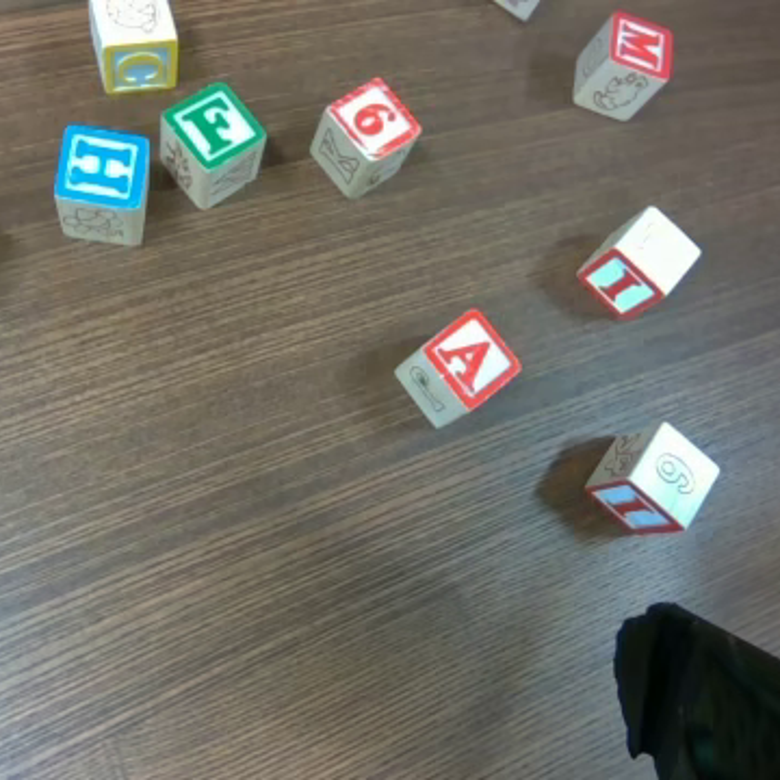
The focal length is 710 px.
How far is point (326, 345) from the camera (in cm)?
27.9
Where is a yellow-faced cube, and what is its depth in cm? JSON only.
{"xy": [131, 57], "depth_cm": 27.1}
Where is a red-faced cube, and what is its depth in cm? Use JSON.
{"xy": [367, 131], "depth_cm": 27.2}
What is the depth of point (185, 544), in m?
0.248
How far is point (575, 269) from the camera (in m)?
0.312
